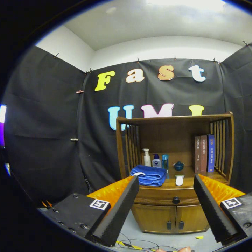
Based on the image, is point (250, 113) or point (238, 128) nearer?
point (250, 113)

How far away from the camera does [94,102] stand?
1458mm

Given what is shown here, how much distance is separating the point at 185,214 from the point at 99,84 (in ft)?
5.841

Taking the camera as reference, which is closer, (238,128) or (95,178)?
(238,128)

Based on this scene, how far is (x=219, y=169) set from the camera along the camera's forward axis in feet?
1.470

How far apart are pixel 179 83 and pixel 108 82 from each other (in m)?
0.907

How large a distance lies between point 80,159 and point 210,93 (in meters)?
1.824

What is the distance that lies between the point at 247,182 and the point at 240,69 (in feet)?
4.584

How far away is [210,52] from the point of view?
3.334ft

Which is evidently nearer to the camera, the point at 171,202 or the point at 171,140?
the point at 171,202

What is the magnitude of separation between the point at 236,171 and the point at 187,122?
0.846 meters

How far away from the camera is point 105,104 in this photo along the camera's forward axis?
1.394 m

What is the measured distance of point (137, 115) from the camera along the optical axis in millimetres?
1249

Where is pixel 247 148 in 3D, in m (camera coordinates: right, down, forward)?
(1.031, 0.230, 0.549)

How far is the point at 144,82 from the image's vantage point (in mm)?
1274

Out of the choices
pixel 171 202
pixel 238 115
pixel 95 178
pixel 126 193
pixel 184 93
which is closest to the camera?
pixel 126 193

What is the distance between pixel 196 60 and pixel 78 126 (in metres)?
1.833

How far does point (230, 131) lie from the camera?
0.351m

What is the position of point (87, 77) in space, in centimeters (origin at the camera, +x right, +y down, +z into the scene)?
(-67.4, -83.8, 159.9)

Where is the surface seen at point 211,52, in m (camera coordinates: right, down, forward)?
(1.098, -1.340, 1.009)

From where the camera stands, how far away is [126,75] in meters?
1.374

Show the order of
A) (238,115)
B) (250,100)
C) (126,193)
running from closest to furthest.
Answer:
(126,193)
(250,100)
(238,115)

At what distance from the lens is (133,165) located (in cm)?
69.6
